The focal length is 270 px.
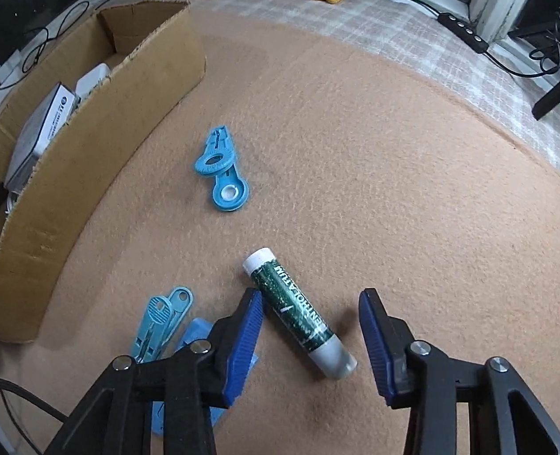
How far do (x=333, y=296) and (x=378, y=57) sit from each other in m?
0.19

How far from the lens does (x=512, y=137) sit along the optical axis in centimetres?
15.2

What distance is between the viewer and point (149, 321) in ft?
0.36

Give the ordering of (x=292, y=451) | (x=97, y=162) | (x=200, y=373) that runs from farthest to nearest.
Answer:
(x=97, y=162), (x=292, y=451), (x=200, y=373)

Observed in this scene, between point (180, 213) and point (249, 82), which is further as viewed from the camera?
point (249, 82)

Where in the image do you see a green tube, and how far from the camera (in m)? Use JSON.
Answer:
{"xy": [295, 311], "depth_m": 0.116}

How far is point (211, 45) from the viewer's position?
0.665 ft

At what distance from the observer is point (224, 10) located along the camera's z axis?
23.0cm

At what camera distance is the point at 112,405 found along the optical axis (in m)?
0.05

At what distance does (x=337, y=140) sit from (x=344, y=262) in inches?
2.95

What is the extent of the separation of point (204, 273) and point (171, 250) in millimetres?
24

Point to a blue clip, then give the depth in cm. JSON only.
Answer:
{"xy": [222, 170], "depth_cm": 12.3}

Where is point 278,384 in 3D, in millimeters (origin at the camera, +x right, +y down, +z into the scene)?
(-3, 78, 119)

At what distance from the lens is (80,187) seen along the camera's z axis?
131mm

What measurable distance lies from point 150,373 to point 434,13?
1.329 ft

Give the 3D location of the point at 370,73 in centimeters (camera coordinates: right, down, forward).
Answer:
(6.6, -11.9, 17.7)

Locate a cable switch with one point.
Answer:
(463, 31)

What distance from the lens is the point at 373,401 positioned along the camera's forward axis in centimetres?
11.1

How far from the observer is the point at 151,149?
168 mm

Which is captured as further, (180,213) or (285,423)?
(180,213)

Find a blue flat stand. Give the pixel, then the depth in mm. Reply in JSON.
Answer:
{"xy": [196, 331], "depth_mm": 122}
